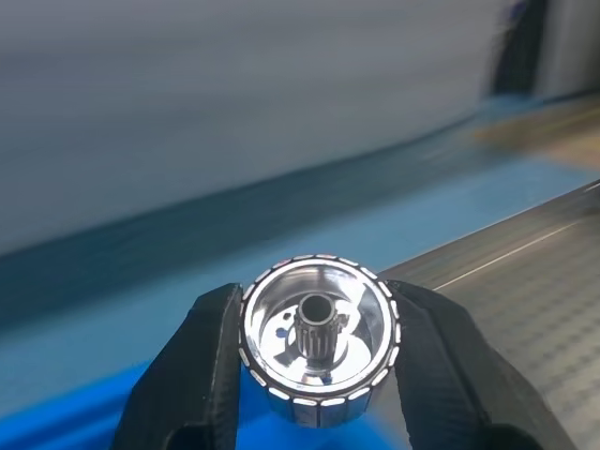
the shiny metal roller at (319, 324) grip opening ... 1.3 inches.
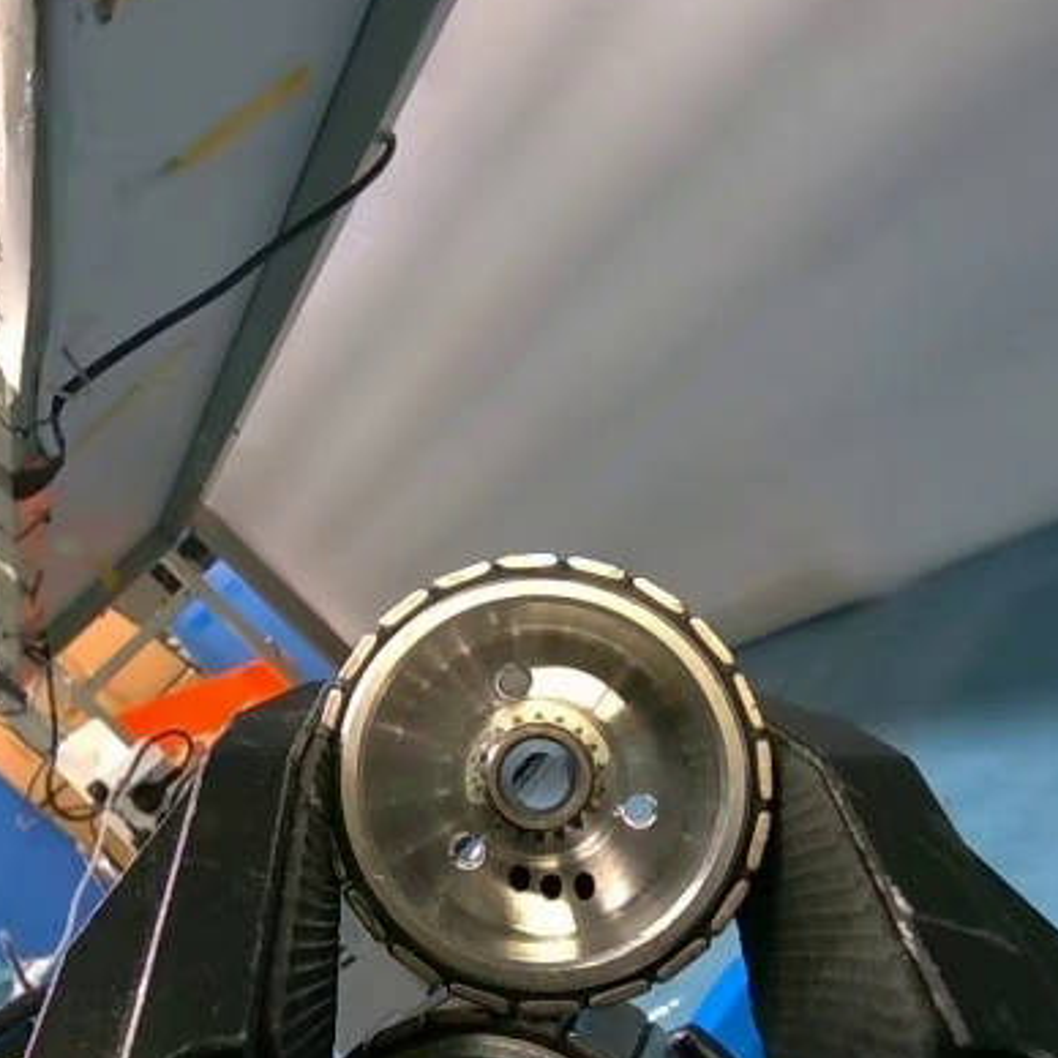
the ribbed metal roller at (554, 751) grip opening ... 1.4 inches.
